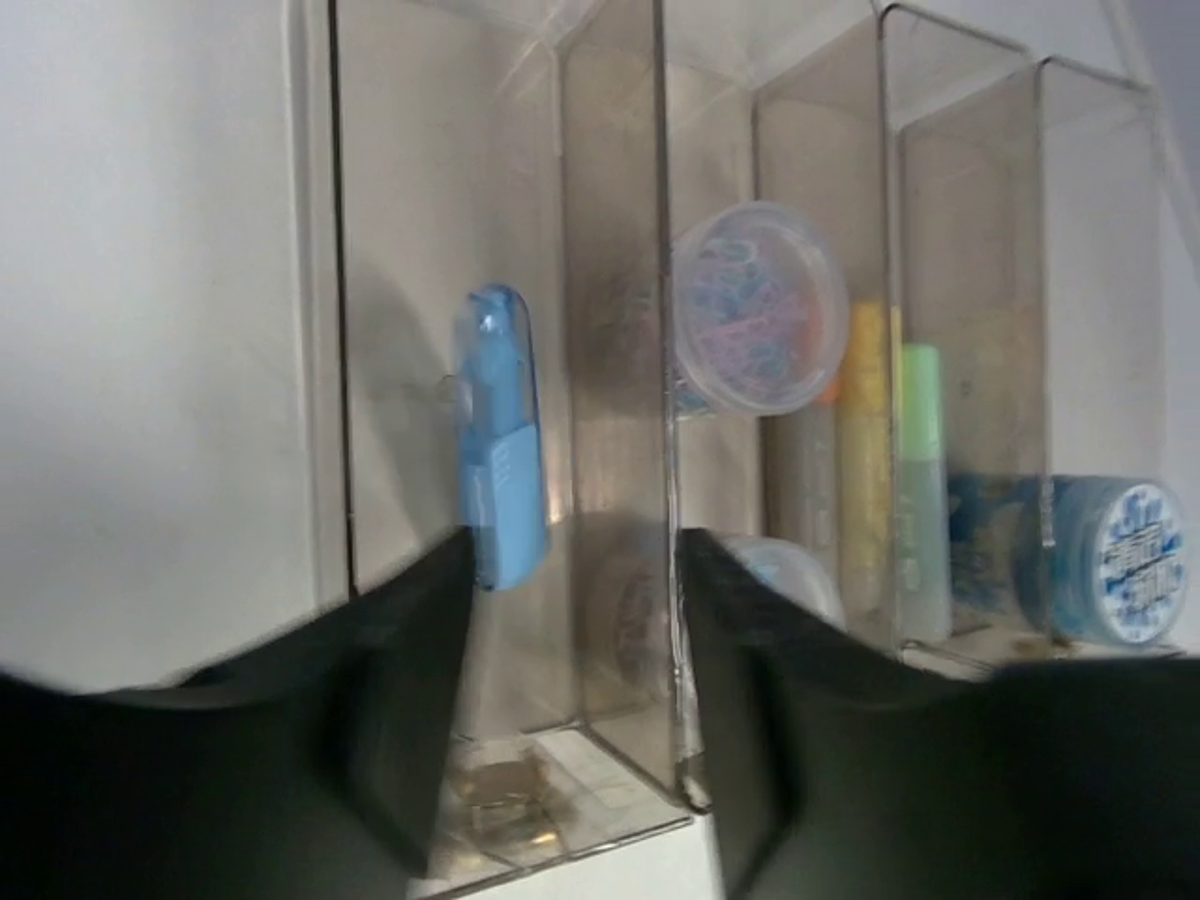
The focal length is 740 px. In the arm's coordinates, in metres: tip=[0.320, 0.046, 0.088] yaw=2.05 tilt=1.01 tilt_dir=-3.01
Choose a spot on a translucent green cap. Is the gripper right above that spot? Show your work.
Translucent green cap: at (919, 357)
Where the gripper would land: (512, 531)
Offset right in the image ≈ 0.170 m
Offset up in the image ≈ 0.060 m
Image right, in the arm's axes = (cos(yaw), sin(yaw)) = (cos(2.05), sin(2.05)) = (-0.461, 0.887)
Image up, in the arm's axes = (-sin(yaw), cos(yaw)) = (-0.887, -0.461)
Move = offset right × image right + offset up × image up = 0.170 × (-0.461, 0.887) + 0.060 × (-0.887, -0.461) = (-0.132, 0.123) m
Target = tip + move = (0.320, 0.046) + (-0.132, 0.123) = (0.188, 0.169) m
Distance to move = √((-0.132)² + 0.123²) = 0.180 m
Lined up (within 0.02 m)? 0.180 ≥ 0.02, so no
